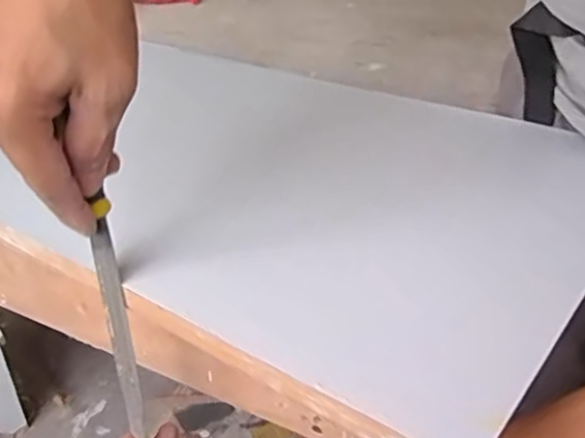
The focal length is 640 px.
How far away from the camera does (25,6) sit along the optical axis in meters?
0.263

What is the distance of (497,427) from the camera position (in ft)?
0.980

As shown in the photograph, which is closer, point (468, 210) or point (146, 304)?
point (146, 304)

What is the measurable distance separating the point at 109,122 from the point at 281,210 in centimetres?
19.5

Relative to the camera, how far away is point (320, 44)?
849 mm

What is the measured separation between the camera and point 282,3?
3.391ft

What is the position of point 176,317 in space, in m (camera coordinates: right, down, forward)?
(-0.067, 0.057, 0.360)

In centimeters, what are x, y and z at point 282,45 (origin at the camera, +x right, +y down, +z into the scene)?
(-1.6, -22.7, 85.1)

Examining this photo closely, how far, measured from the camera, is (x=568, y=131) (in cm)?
55.8

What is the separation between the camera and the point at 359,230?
46.6cm

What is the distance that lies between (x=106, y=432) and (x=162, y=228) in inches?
38.08

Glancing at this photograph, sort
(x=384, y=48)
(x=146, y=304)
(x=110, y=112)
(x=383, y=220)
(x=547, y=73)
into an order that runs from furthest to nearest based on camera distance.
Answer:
(x=384, y=48) → (x=547, y=73) → (x=383, y=220) → (x=146, y=304) → (x=110, y=112)

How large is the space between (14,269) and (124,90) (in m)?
0.311

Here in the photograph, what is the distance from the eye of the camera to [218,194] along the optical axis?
477 mm

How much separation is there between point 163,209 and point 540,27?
0.294 meters

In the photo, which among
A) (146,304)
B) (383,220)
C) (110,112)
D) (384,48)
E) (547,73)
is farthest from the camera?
(384,48)

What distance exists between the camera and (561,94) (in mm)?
550

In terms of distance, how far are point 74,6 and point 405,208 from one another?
297mm

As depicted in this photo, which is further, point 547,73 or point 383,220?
point 547,73

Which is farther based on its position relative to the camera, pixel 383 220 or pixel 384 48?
pixel 384 48

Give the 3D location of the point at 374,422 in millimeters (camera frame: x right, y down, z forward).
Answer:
(37, 95, 303)

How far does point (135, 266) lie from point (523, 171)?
31.2 centimetres

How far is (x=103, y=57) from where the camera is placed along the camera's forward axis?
0.275 m
